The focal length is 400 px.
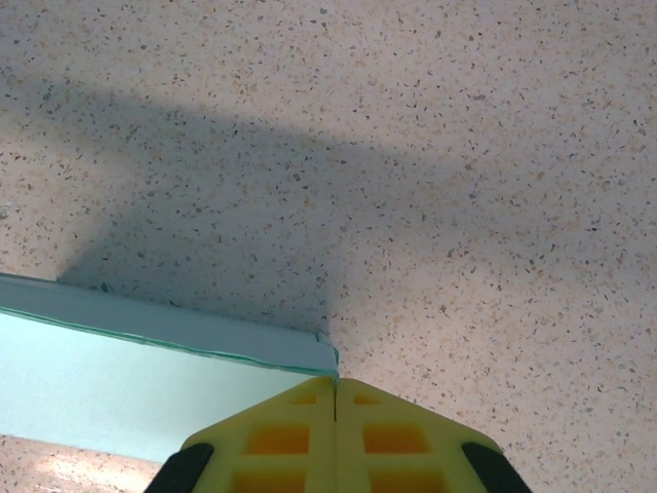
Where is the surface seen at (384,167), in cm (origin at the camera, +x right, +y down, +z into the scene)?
(3.2, -4.8, 23.4)

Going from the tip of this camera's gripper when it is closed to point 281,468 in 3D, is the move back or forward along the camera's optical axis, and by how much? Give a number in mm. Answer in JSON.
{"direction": "back", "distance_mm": 35}

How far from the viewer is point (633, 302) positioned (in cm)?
23.0

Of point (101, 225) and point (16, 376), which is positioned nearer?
point (16, 376)

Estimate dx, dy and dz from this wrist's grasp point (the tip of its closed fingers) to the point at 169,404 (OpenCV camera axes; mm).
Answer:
(-45, 7, 16)

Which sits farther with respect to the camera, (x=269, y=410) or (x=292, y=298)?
(x=292, y=298)

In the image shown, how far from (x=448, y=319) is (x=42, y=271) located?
22.8cm

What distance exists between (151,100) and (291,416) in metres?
0.22

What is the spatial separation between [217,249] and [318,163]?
7.6cm

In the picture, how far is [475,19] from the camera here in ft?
0.81

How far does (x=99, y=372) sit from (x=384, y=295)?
5.92 inches

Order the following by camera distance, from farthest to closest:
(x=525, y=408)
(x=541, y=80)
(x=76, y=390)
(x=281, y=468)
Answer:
(x=541, y=80) → (x=525, y=408) → (x=76, y=390) → (x=281, y=468)

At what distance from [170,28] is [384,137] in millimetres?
145

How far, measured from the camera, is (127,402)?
4.34 inches

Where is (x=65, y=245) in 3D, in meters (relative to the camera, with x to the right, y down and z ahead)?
(-0.149, -0.003, 0.224)

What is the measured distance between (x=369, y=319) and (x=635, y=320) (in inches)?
6.09

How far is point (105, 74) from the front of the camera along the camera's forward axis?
23.6 cm

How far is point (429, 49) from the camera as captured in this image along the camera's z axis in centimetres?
24.3

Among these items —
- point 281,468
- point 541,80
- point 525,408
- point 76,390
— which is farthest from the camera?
point 541,80

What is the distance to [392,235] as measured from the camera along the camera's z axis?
23.0 centimetres

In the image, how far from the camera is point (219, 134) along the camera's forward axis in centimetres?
23.4

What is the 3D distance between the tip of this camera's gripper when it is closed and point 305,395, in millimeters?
15

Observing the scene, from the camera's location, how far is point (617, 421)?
0.22m

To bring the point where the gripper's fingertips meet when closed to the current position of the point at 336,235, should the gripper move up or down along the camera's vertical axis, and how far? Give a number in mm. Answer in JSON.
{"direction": "up", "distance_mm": 43}

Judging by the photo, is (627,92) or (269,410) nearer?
(269,410)

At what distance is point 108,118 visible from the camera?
23.3 cm

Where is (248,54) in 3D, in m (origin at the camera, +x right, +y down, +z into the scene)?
(-0.049, -0.117, 0.240)
